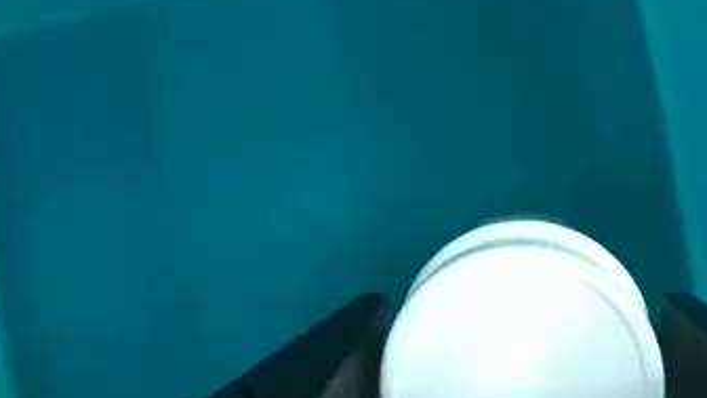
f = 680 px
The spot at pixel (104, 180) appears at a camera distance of 183 mm.
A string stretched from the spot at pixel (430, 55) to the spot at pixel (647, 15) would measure 51 mm.
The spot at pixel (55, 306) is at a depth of 186 mm.
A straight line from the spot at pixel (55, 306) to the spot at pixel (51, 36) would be 67 mm long.
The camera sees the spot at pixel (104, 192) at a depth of 183 mm.
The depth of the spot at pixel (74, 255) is 185 mm.
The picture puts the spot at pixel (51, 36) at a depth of 186 mm.
